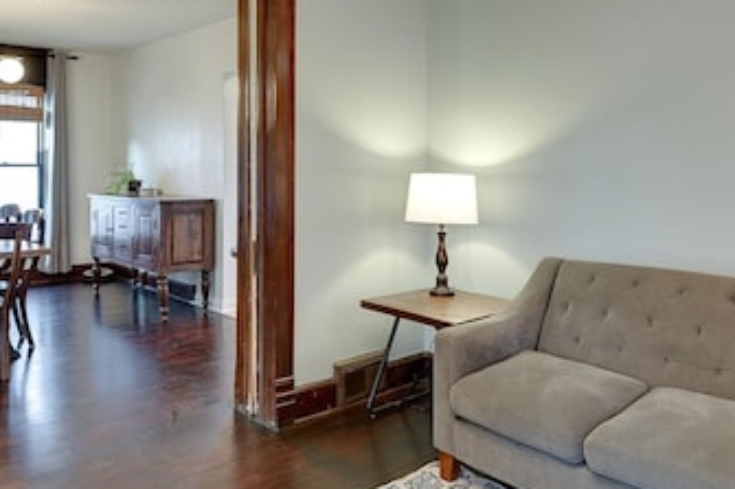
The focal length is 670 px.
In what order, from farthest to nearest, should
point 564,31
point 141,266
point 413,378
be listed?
point 141,266
point 413,378
point 564,31

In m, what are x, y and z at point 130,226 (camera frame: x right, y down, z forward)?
(-2.18, -0.17, 6.13)

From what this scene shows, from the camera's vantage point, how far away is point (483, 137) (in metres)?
3.71

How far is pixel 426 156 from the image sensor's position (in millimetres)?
4018

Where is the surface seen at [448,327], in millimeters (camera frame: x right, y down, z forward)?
(351, 354, 3005)

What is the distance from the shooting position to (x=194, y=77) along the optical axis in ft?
20.3

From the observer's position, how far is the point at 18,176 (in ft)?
23.4

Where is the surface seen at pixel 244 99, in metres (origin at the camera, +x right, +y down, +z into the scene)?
(-0.64, -0.76, 3.41)

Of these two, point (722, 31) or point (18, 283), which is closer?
point (722, 31)

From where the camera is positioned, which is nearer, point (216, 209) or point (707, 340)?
point (707, 340)

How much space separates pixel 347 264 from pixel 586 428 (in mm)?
1654

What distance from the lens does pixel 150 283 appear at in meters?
6.99

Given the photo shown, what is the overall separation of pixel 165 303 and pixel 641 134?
13.8ft

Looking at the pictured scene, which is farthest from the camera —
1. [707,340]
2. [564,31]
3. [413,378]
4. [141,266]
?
[141,266]

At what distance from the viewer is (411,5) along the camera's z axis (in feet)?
12.6

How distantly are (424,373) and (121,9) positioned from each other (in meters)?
3.74

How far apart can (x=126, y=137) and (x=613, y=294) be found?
5.99 metres

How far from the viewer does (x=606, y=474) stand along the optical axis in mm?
2286

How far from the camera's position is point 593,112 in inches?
128

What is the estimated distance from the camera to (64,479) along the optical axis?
2.86 meters

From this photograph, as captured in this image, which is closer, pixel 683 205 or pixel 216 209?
pixel 683 205

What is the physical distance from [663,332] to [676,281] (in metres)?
0.22

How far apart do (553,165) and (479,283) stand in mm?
811
